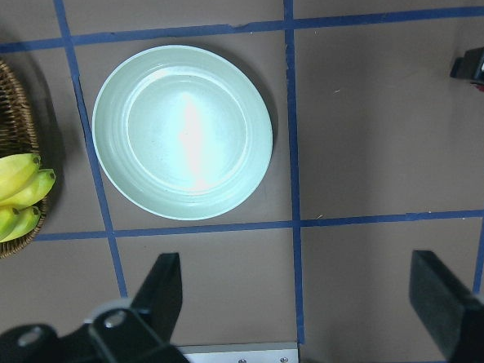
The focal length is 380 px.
To be in line with the mint-green plate at 182,130, the fingertips should slide 11.5 centimetres left.
The forward distance from the fingertips along the approach axis to the mint-green plate at 182,130 is 28.3 centimetres.
To bring the jaws onto the mint-green plate at 182,130 vertically in the wrist view, the gripper should travel 2.2 centimetres up.
